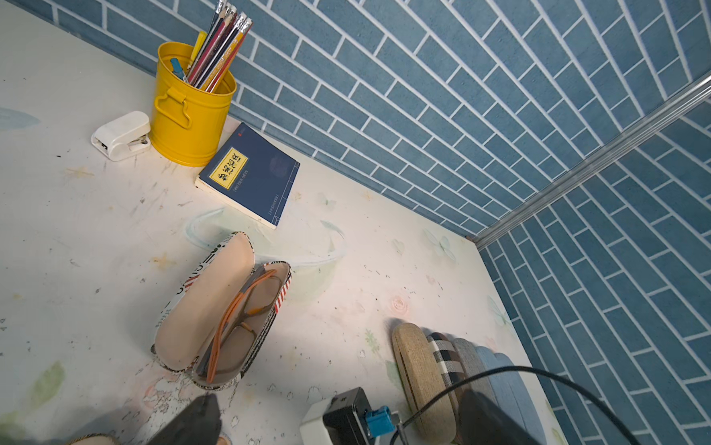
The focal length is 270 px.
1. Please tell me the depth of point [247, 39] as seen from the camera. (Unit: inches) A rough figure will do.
Approximately 19 inches.
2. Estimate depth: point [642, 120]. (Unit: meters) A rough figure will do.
0.70 meters, roughly.
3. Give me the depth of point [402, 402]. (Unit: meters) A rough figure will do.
That's 0.38 meters.
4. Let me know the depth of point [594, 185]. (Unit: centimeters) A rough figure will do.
It's about 76 centimeters away.
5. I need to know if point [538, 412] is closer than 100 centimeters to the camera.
yes
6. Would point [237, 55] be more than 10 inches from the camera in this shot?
yes
